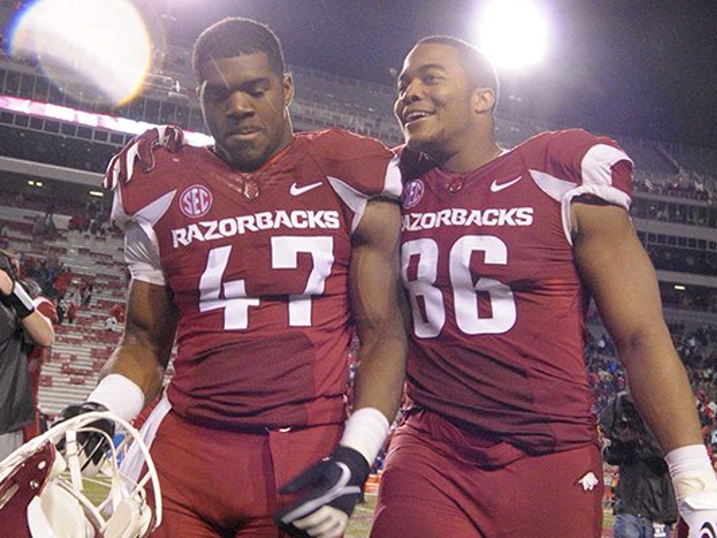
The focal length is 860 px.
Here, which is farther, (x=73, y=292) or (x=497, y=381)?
(x=73, y=292)

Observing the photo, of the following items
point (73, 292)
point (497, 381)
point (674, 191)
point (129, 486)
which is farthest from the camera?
point (674, 191)

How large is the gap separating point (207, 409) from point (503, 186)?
109 cm

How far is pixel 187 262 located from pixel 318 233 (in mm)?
361

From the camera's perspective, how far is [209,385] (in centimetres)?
221

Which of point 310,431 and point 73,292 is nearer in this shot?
point 310,431

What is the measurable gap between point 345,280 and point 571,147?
80 cm

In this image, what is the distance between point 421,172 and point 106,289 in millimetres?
22567

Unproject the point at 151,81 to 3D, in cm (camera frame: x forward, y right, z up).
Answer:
(3011, -723, 655)

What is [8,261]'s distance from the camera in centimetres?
426

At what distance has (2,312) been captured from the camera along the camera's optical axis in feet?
13.2

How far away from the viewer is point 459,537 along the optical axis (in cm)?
229

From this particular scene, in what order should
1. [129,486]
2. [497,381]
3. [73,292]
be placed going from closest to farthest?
[129,486] → [497,381] → [73,292]

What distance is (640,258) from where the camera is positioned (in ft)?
8.11

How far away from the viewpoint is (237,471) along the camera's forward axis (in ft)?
6.99

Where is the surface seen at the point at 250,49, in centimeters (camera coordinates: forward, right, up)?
(235, -29, 60)

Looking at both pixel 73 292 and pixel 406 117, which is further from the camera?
pixel 73 292

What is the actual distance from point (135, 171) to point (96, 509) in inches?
38.2

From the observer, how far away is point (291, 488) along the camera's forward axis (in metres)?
1.87

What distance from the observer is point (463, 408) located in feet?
7.99

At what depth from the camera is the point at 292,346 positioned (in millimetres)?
2196

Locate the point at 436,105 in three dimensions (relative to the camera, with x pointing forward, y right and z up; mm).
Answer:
(2763, 250, 524)

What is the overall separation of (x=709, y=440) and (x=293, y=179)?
20947 mm
